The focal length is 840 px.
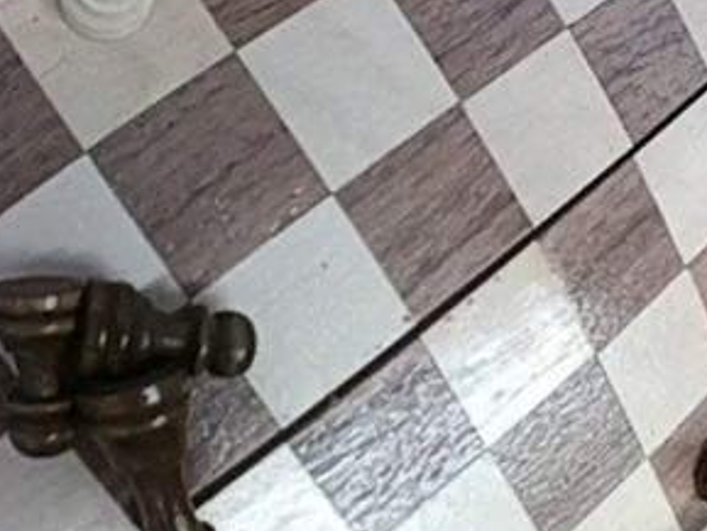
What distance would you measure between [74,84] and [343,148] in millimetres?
47

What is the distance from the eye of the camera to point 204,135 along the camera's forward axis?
137 millimetres

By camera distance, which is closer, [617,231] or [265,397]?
[265,397]

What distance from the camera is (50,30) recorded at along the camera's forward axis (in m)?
0.13

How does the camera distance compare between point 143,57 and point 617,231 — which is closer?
point 143,57

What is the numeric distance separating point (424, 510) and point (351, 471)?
1.8cm

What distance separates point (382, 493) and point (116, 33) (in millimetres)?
94

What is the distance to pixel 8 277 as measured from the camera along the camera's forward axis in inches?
4.98

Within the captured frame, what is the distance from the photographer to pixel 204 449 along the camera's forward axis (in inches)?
5.49

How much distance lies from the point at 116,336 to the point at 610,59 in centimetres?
11.3

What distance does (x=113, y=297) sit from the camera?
0.12 meters

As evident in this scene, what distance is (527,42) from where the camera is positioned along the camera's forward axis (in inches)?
6.25

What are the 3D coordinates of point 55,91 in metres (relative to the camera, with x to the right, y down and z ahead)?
(-0.048, -0.028, 0.128)

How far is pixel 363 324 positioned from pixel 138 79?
57 millimetres

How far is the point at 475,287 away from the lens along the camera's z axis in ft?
0.52

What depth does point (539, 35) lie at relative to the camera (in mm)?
160

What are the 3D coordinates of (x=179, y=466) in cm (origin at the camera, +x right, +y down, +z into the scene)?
(-2.7, 3.1, 12.6)

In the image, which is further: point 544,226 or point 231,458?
point 544,226

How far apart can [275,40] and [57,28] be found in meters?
0.04

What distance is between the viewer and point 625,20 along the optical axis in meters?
0.17

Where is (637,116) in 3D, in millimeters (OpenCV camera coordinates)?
(60, -31, 169)
